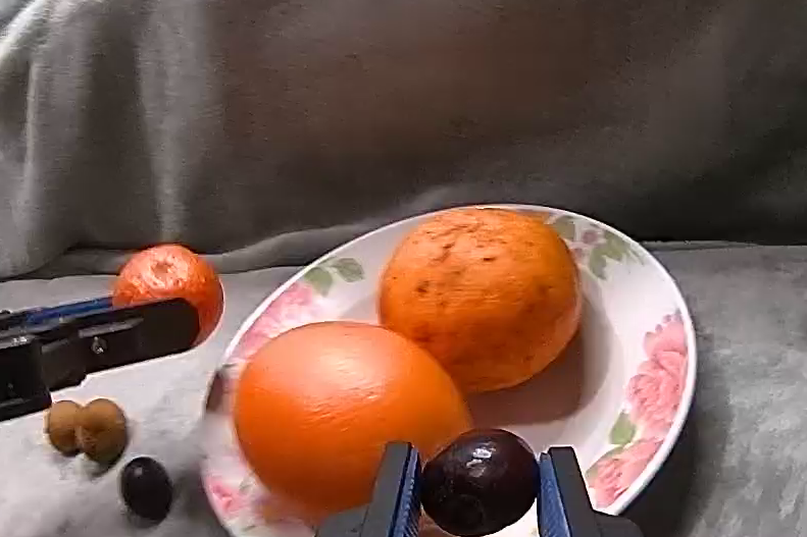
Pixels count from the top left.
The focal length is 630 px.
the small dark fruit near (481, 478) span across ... 2.3 cm.
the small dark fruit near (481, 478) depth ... 11.2 cm.
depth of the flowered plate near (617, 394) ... 20.2 cm.
